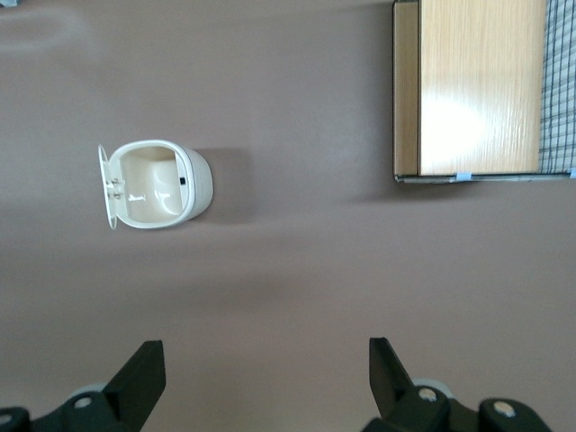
For this image, determine the depth of the trash can at (x=160, y=183). In metres, please. Roughly is fine.

0.57 m

depth of point (x=544, y=330)
In metres, please. Roughly is fine.

0.64 m

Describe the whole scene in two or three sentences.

A small white container with its lid flipped open sits on its own on a plain greyish-brown surface. At the upper right is a light wood-grain object beside a checked, grid-patterned material, with small pieces of blue tape along the edge. Two black gripper fingers reach in from the bottom of the view.

Checking: how far is point (x=238, y=59) from my camera right now, in metres? Roughly is fine.

0.62 m

Estimate, in the real 3D scene, the distance from point (x=233, y=376) to the trash can at (x=160, y=183). In metres, please. Roughly is fine.

0.40 m

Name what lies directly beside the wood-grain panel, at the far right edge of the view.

A checked, grid-patterned material is next to the wood-grain panel.

